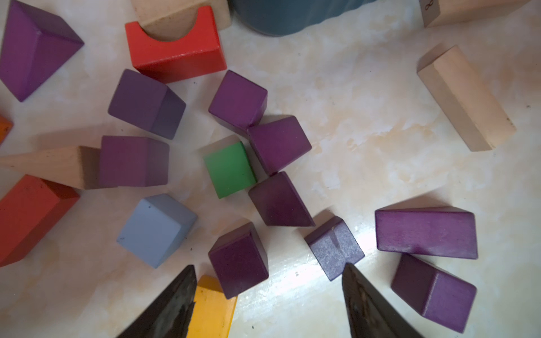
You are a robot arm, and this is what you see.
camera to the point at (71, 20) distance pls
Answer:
The distance from the camera to the point at (71, 20) is 15.0 cm.
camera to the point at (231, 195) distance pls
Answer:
The distance from the camera to the point at (231, 195) is 14.8 cm.
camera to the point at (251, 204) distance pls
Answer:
The distance from the camera to the point at (251, 204) is 14.7 cm.
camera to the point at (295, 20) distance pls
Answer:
The distance from the camera to the point at (295, 20) is 13.0 cm.
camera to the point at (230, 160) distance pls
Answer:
The distance from the camera to the point at (230, 160) is 13.3 cm.
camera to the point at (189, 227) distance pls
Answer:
The distance from the camera to the point at (189, 227) is 13.7 cm.
